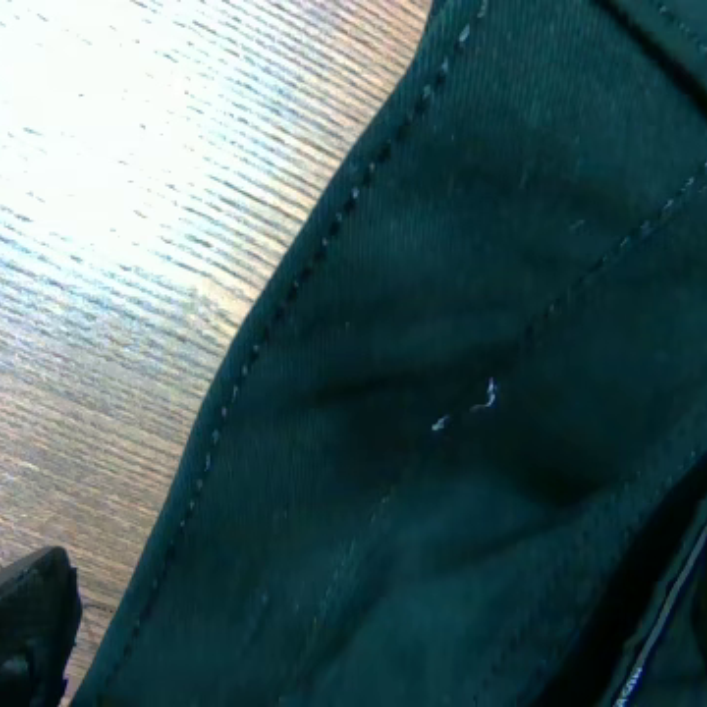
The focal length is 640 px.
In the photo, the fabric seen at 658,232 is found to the right of the gripper.
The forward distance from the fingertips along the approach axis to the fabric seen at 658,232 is 2.9 inches.
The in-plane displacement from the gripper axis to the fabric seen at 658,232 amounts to 2.5 inches right and 1.3 inches up.
